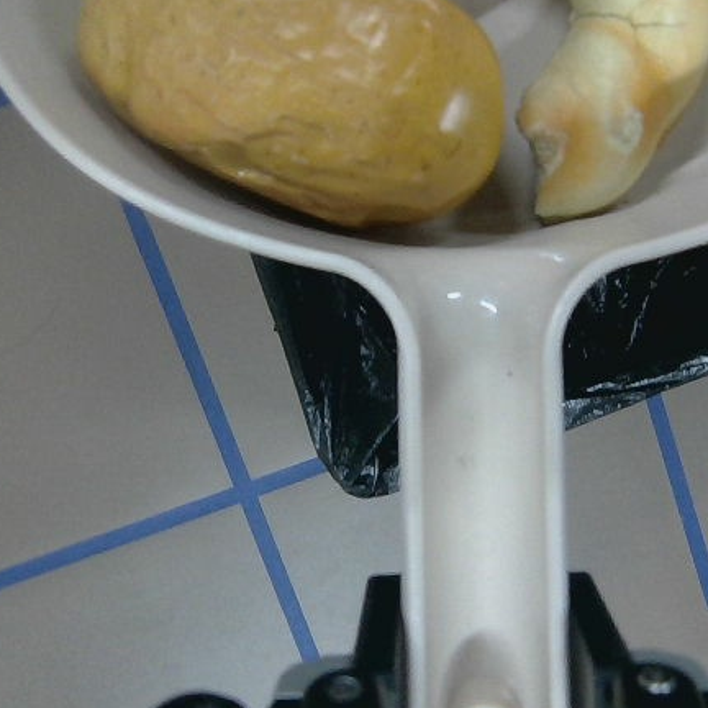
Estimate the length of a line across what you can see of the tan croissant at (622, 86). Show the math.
Actual span: about 3.4 cm
Opposite edges: (544, 71), (690, 99)
Span in the image = sqrt((690 - 544)^2 + (99 - 71)^2) = 149 px
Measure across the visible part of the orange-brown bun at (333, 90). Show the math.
Actual span: about 8.7 cm
Opposite edges: (100, 90), (502, 90)
Span in the image = 502 - 100 = 402 px
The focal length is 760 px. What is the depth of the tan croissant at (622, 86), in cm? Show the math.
Distance from the camera = focal length * actual span / span in the image = 760 * 3.4 / 149 = 17.3 cm
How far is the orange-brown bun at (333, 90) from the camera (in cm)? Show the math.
Distance from the camera = focal length * actual span / span in the image = 760 * 8.7 / 402 = 16.4 cm
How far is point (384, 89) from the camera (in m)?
0.153
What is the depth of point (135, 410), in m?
0.410
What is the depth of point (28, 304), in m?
0.397
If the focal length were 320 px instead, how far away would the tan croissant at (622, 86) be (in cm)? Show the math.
Distance from the camera = focal length * actual span / span in the image = 320 * 3.4 / 149 = 7.3 cm
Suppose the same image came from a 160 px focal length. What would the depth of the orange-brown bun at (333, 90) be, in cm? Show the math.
Distance from the camera = focal length * actual span / span in the image = 160 * 8.7 / 402 = 3.5 cm
